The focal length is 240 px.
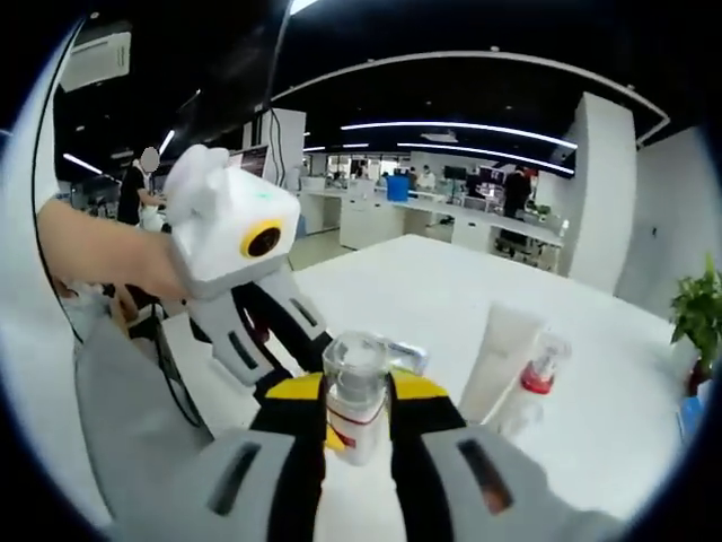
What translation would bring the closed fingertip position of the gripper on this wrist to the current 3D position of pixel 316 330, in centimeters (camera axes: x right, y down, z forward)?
(-4.2, -1.2, 3.7)

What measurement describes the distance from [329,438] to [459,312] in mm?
480

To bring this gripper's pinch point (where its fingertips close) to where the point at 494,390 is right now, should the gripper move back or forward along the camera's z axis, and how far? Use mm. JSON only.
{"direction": "forward", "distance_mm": 66}

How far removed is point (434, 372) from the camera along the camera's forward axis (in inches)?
13.64

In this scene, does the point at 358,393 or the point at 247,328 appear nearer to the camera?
the point at 358,393

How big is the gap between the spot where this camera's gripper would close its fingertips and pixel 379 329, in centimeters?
33.8

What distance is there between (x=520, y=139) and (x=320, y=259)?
4.651m

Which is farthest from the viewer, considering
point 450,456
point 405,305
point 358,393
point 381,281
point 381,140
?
point 381,140

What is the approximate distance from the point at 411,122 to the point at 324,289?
4616 millimetres

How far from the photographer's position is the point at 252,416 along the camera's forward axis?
0.810 ft

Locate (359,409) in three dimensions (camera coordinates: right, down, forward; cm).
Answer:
(0.0, 7.1, 10.6)

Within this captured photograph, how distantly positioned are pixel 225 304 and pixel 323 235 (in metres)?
3.701

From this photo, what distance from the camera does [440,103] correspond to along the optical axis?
10.407ft

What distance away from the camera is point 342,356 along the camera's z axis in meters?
0.108

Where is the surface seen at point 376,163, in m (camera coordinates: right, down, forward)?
(0.376, -2.308, 4.756)

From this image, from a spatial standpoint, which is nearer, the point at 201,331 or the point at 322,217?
the point at 201,331

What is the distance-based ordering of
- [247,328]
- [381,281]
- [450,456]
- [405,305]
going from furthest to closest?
[381,281] → [405,305] → [247,328] → [450,456]

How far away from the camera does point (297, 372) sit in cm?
33.9

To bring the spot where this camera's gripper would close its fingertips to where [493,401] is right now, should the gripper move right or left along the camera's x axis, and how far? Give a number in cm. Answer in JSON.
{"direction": "right", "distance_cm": 13.4}

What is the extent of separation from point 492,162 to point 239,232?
556.7 centimetres

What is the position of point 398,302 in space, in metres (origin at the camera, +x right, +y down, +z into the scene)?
(0.096, 0.077, 0.562)

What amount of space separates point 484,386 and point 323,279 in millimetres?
524

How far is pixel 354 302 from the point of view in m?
0.555

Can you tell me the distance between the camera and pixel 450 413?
0.224ft

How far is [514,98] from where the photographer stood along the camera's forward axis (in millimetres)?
2201

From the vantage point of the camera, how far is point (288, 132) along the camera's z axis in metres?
3.637

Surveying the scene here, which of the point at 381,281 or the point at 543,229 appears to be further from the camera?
the point at 543,229
